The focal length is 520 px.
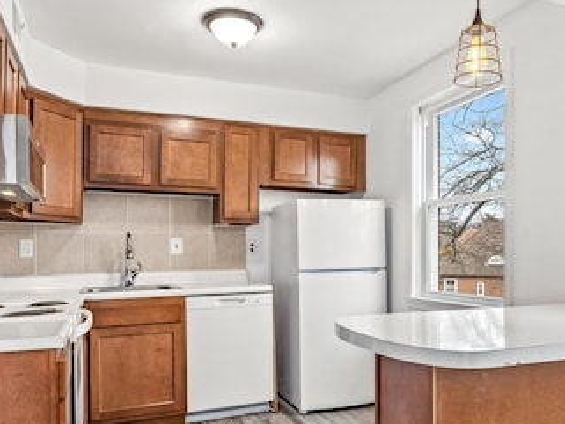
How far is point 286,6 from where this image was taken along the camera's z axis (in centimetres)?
274

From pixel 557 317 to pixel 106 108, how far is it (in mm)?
2996

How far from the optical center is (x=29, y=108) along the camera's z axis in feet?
10.2

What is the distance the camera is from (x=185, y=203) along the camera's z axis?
397cm

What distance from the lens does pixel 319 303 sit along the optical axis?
3.50 m

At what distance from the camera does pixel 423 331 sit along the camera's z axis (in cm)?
131

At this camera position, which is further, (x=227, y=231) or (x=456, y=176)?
(x=227, y=231)

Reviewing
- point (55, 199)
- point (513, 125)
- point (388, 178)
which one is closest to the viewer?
point (513, 125)

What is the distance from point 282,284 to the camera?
379 cm

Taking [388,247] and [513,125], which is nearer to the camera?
[513,125]

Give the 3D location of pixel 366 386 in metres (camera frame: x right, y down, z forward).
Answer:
(0.61, 1.25, 3.55)

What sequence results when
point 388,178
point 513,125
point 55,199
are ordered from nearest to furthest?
point 513,125 < point 55,199 < point 388,178

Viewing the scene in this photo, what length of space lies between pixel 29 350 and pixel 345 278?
2.42 meters

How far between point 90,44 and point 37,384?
2.37 m

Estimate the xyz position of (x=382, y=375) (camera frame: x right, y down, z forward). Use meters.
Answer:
(0.30, 0.49, 1.48)

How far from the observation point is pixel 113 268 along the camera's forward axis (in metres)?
3.73

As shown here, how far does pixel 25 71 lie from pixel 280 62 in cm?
148

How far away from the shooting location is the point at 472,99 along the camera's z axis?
3.18m

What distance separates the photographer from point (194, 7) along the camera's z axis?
276cm

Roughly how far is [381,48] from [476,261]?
55.9 inches

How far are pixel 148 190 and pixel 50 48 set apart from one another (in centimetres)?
102

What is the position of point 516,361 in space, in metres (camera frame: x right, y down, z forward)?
(0.53, 0.34, 1.10)

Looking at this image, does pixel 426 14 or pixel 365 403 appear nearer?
pixel 426 14
